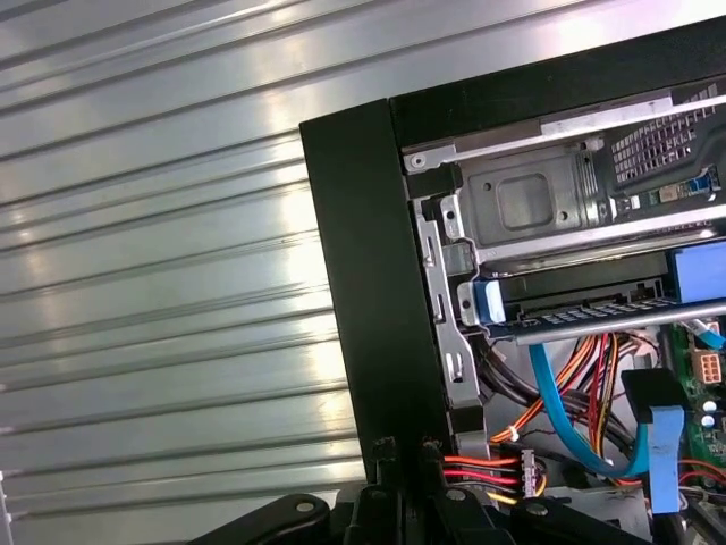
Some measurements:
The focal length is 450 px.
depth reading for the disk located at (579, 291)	0.177 m.
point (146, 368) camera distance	0.377 m.
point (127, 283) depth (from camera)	0.375 m.
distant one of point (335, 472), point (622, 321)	Point (335, 472).
